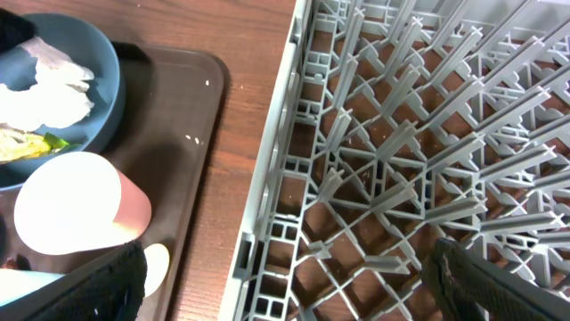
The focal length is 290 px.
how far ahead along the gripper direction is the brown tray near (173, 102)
26.0 centimetres

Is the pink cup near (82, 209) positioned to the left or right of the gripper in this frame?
left

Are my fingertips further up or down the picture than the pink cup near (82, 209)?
down

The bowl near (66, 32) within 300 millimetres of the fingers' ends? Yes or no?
no

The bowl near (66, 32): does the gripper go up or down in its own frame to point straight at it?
up

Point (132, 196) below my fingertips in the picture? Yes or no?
no

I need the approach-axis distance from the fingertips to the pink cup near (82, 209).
10.2 centimetres

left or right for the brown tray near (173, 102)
left

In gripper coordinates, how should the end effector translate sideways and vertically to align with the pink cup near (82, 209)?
14.7 centimetres left; 4.9 centimetres down

